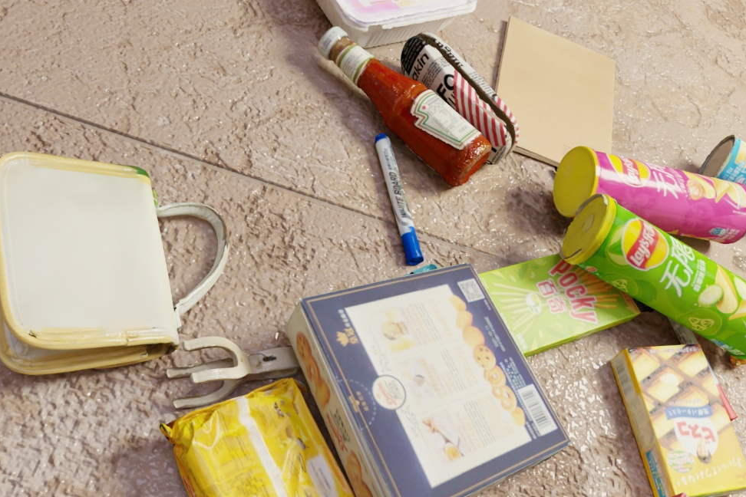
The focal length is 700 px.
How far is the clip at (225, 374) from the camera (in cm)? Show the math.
Edge pixels: (169, 377), (292, 349)
Physical size across the line of sight ≈ 9.7 cm
Size in pixels = √((292 - 169)² + (377 - 349)²) = 126 px
Depth = focal length · physical size / size in pixels = 700 · 9.7 / 126 = 53.9 cm
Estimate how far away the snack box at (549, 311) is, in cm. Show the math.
Edge pixels: (514, 339), (631, 297)
Physical size across the line of sight ≈ 11.9 cm
Size in pixels = √((631 - 514)² + (339 - 297)²) = 124 px
Depth = focal length · physical size / size in pixels = 700 · 11.9 / 124 = 67.2 cm
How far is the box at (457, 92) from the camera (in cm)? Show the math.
Edge pixels: (407, 39), (512, 150)
Physical size across the line of sight ≈ 15.9 cm
Size in pixels = √((512 - 407)² + (150 - 39)²) = 153 px
Depth = focal length · physical size / size in pixels = 700 · 15.9 / 153 = 72.7 cm
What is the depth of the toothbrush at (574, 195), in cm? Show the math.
Edge pixels: (589, 149), (637, 308)
Physical size across the line of sight ≈ 17.5 cm
Size in pixels = √((637 - 589)² + (308 - 149)²) = 166 px
Depth = focal length · physical size / size in pixels = 700 · 17.5 / 166 = 73.8 cm
